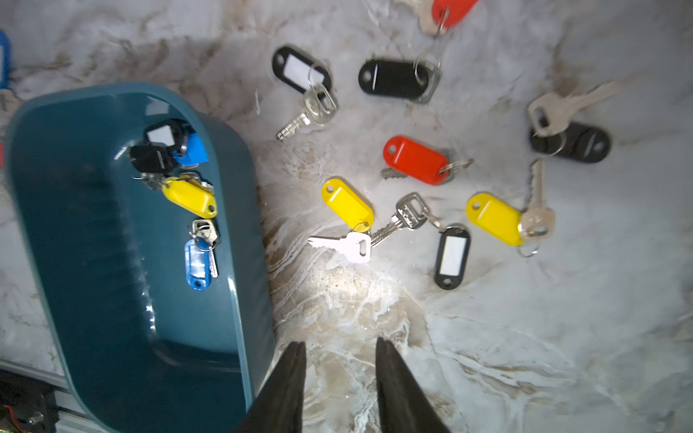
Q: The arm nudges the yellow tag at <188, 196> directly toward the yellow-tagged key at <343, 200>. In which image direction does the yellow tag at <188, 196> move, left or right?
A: right
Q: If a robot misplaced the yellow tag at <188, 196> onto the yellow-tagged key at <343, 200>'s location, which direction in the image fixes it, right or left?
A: left
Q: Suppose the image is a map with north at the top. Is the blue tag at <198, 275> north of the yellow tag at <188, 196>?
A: no
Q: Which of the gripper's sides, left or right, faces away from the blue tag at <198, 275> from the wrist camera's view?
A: right
